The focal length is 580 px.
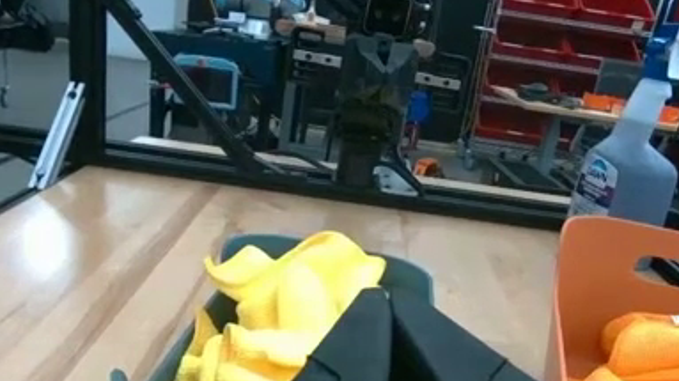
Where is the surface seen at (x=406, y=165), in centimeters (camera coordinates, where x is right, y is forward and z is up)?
(9.2, 79.0, 3.3)

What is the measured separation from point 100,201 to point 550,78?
11.848 feet

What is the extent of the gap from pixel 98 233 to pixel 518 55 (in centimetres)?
364.0

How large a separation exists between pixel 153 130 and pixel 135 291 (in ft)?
7.686

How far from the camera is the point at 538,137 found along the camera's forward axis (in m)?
3.605

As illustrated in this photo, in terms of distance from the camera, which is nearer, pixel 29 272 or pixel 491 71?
pixel 29 272

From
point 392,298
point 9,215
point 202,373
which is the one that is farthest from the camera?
point 9,215

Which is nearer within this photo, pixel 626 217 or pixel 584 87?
pixel 626 217

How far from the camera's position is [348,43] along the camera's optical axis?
58.0 centimetres

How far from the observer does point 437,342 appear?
0.080 metres

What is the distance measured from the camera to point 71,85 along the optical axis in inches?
28.01

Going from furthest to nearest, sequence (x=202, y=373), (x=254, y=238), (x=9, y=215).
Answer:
1. (x=9, y=215)
2. (x=254, y=238)
3. (x=202, y=373)

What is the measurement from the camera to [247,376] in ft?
0.843

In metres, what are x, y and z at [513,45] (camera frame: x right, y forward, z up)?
(1.135, 3.789, 0.948)

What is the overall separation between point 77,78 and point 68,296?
0.366 meters

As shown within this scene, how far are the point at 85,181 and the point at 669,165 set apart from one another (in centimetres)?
67.5

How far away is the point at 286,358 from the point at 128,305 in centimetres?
24.0

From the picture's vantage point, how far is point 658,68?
0.621m

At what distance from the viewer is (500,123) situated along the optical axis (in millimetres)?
3700

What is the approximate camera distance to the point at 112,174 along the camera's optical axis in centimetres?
72.6

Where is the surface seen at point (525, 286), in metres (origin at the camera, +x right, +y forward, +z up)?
(0.186, 0.572, -0.096)

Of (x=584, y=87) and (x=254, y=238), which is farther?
(x=584, y=87)

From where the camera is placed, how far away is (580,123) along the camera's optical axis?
3379 millimetres
